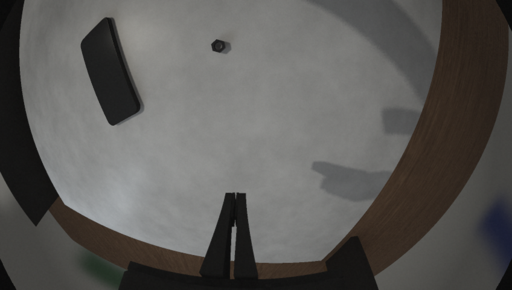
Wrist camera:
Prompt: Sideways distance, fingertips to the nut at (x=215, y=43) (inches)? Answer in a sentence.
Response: With respect to the gripper tips, the lateral displacement of the nut at (x=215, y=43) is 0.9 in left.

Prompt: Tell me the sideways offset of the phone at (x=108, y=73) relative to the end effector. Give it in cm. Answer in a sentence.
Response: The lateral offset of the phone at (x=108, y=73) from the gripper fingertips is 16.9 cm left.

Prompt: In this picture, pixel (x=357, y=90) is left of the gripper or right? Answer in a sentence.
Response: In this image, pixel (x=357, y=90) sits on the gripper's right.

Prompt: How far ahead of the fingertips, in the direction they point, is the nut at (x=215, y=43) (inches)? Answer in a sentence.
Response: The fingertips would come level with the nut at (x=215, y=43) after a forward move of 3.7 in.

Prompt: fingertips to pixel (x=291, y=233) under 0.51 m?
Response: Yes.

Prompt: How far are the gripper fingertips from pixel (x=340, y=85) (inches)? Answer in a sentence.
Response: From the fingertips, the distance to pixel (x=340, y=85) comes to 6.6 in.

